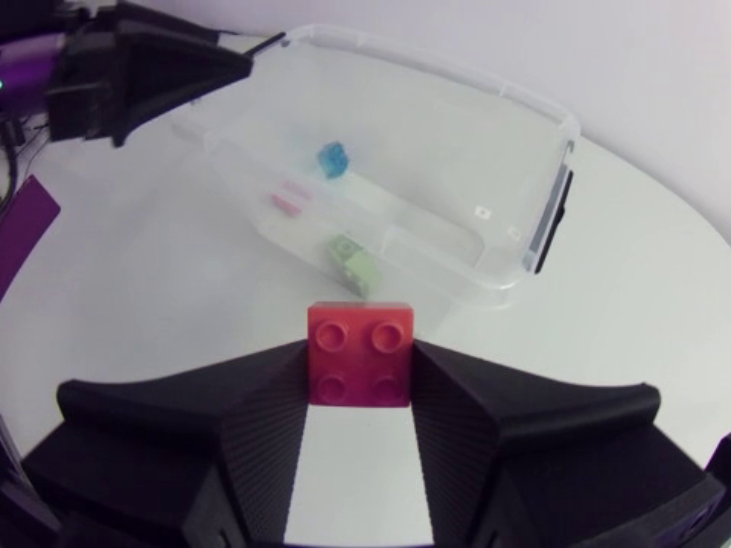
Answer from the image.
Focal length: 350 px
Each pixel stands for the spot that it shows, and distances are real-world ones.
distance from the spot at pixel (416, 93) to the spot at pixel (270, 78): 0.141 m
depth of the spot at pixel (140, 216): 0.393 m
proximity winner the spot at pixel (154, 136) vs the spot at pixel (416, 93): the spot at pixel (416, 93)
the spot at pixel (312, 72) → the spot at pixel (154, 136) length: 0.340 m
the spot at pixel (192, 40) vs the spot at pixel (312, 72) farther: the spot at pixel (312, 72)
the spot at pixel (189, 137) depth estimate: 0.213 m
3D distance between the spot at pixel (140, 216) and the spot at pixel (192, 40): 0.356 m
the spot at pixel (270, 78) camera depth: 0.286 m
